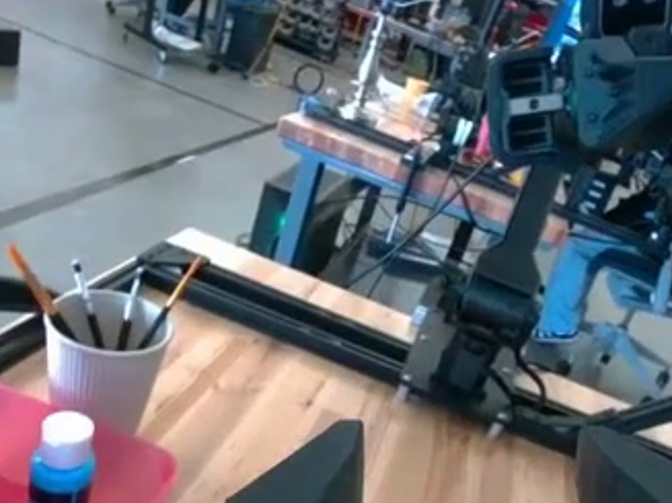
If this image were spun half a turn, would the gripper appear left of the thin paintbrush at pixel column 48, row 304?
Yes.
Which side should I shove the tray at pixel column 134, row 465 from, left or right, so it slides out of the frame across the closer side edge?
Right.
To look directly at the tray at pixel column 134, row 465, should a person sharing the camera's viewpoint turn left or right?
Left.
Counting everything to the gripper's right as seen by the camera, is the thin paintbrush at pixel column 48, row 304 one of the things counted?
No.
